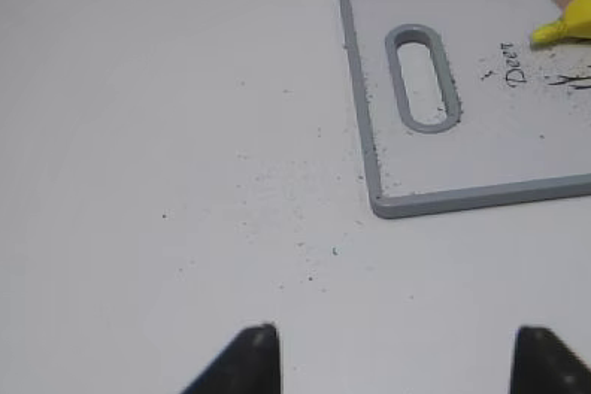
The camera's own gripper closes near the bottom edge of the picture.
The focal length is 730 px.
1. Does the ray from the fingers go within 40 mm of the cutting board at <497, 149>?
No.
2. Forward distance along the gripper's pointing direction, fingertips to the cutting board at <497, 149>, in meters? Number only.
0.335
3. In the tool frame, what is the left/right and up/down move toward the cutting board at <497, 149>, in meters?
right 0.068 / down 0.066
